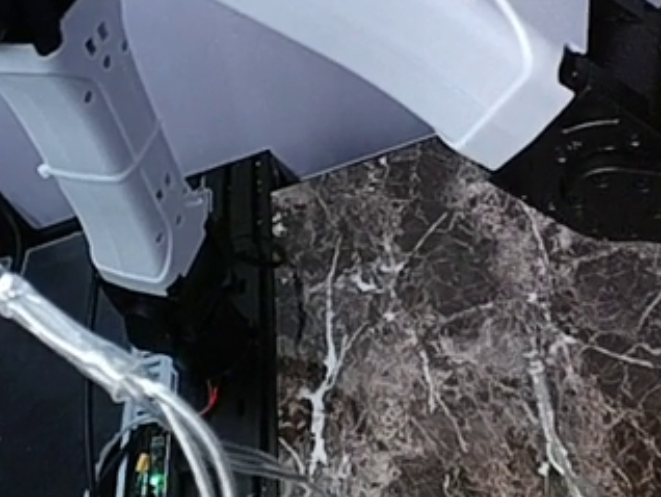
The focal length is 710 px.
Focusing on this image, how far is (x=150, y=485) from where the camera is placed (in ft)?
1.623

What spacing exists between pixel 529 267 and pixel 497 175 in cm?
28.7

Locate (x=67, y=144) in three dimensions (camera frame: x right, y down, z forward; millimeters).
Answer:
(-126, -49, 324)

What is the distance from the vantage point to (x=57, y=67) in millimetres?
271

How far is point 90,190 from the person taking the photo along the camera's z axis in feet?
1.154

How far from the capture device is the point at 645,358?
0.429 meters

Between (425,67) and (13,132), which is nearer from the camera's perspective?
(425,67)

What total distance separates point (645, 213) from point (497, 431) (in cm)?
25.1

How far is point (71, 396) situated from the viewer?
0.573 metres

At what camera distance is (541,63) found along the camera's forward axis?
0.641 feet

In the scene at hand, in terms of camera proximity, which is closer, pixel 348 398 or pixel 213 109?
pixel 348 398

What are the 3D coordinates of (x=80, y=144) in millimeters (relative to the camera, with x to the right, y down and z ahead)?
(-119, -49, 321)

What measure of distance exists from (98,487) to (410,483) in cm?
23.8

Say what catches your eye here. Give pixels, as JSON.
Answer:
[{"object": "light string", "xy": [94, 350]}]

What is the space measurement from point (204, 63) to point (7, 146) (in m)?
0.219

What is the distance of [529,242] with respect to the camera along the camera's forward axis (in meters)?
0.516

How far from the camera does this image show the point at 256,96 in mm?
635

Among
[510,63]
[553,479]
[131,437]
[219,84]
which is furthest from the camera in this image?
[219,84]
